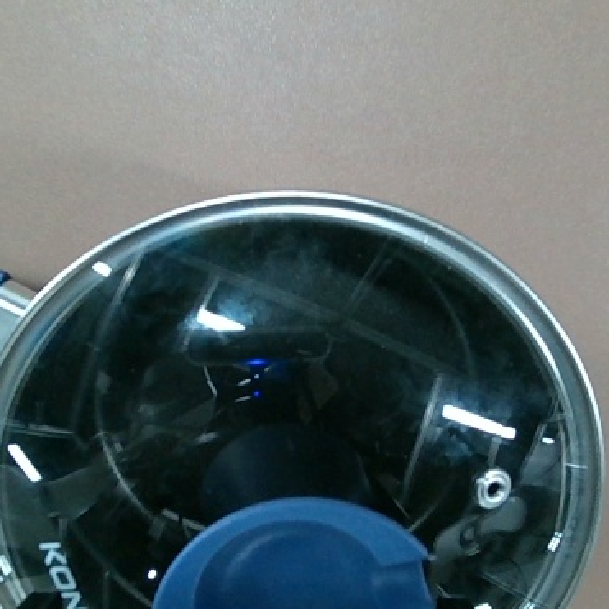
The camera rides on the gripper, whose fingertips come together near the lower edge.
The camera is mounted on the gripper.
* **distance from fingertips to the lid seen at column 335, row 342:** 0.07 m.
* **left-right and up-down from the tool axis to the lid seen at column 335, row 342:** 0.02 m right, then 0.07 m up.
